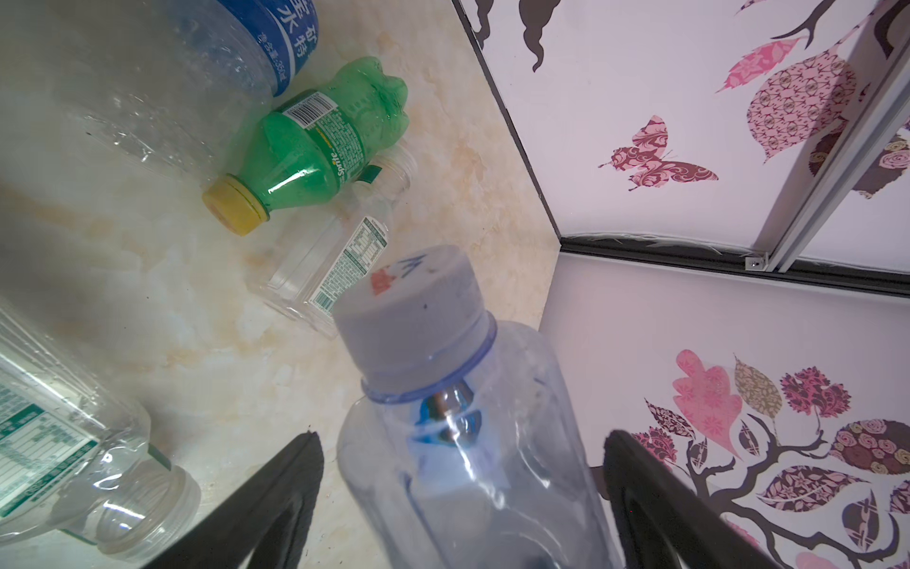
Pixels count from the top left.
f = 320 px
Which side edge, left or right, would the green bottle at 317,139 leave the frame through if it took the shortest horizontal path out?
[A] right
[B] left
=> B
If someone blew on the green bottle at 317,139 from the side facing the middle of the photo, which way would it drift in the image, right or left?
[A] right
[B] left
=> B
